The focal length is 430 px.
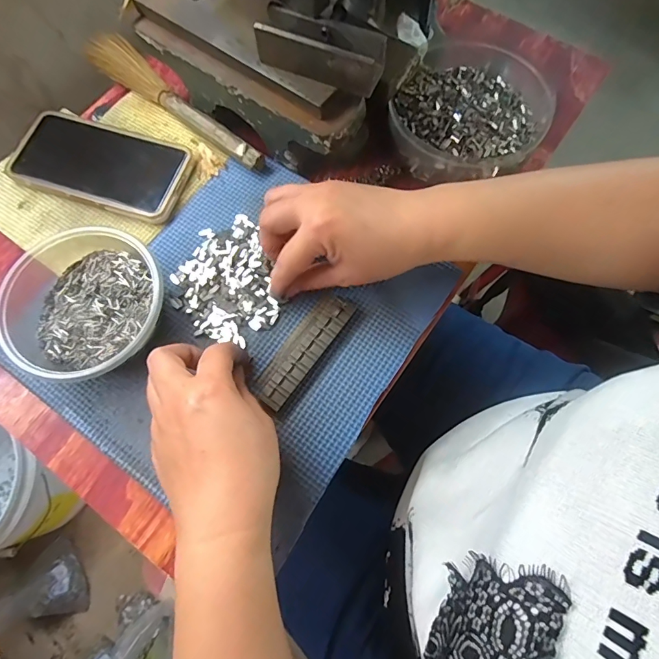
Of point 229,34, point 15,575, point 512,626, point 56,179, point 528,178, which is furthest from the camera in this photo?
point 15,575

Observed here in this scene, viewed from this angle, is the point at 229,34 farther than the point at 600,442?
Yes

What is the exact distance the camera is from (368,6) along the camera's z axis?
14.16 inches

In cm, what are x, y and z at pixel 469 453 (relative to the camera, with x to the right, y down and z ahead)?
(11.7, 10.3, 36.0)

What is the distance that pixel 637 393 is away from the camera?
0.204m

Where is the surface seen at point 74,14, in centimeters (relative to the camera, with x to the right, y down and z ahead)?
(-29.7, -36.6, 50.0)

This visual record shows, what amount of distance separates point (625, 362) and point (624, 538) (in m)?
0.544

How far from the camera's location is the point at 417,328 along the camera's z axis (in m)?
0.338

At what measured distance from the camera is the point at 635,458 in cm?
18.7

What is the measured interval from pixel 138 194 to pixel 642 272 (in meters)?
0.400

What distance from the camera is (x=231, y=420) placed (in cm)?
24.5

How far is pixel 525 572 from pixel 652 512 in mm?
56

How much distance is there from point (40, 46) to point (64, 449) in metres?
0.466

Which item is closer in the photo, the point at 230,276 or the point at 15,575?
the point at 230,276

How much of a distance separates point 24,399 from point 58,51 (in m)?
0.425

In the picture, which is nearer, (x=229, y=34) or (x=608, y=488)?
(x=608, y=488)

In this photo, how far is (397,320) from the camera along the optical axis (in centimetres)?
34.0

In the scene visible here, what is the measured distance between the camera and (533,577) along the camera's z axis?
0.184m

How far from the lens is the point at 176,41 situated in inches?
13.86

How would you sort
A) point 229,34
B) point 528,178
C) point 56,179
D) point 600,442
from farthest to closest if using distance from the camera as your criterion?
point 56,179 → point 229,34 → point 528,178 → point 600,442

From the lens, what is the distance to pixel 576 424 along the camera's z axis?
0.718ft

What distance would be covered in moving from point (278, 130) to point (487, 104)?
18.8cm

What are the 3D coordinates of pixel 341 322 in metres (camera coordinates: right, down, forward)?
(0.009, -0.005, 0.330)
